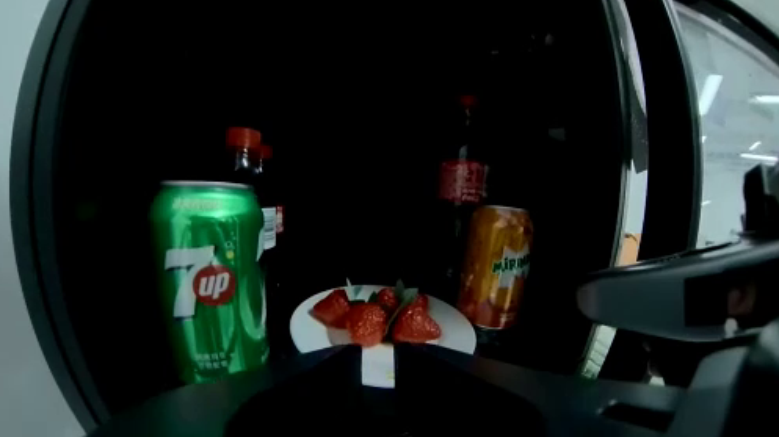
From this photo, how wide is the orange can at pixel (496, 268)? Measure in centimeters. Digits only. 5.4
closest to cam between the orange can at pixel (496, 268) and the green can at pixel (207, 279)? green can
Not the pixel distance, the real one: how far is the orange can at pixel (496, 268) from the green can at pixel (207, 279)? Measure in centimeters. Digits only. 20.2
